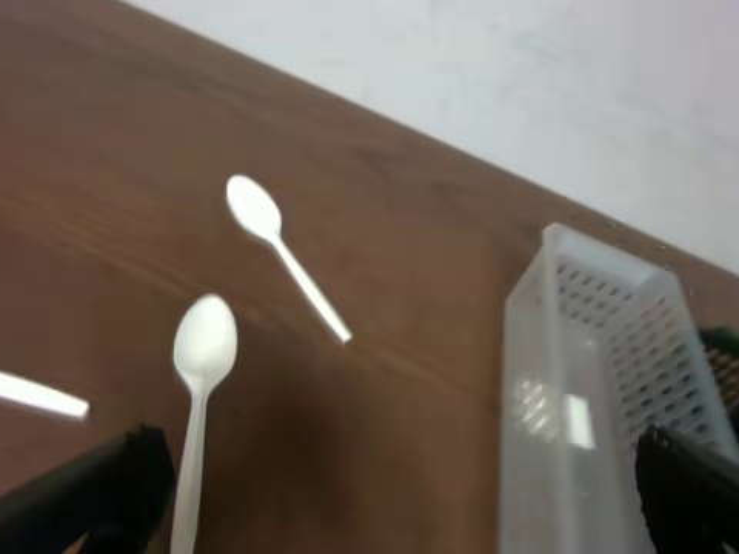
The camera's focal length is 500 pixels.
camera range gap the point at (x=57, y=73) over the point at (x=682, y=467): 38.6 cm
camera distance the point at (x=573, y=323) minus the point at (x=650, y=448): 36.7 cm
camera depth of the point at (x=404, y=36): 53.7 cm
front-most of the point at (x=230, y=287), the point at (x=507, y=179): the point at (x=230, y=287)
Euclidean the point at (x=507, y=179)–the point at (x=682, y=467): 56.4 cm
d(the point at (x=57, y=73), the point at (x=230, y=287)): 27.9 cm
